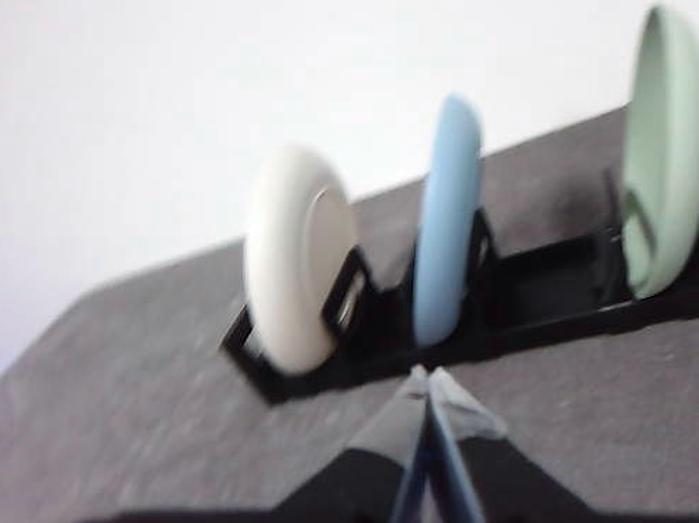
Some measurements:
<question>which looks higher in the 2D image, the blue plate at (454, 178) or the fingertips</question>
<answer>the blue plate at (454, 178)</answer>
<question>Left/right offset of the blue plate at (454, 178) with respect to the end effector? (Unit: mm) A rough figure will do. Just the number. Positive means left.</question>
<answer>-16</answer>
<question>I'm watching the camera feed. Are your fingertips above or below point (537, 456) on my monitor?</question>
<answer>above</answer>
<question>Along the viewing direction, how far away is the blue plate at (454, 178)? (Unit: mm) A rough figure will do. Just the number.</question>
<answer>401</answer>
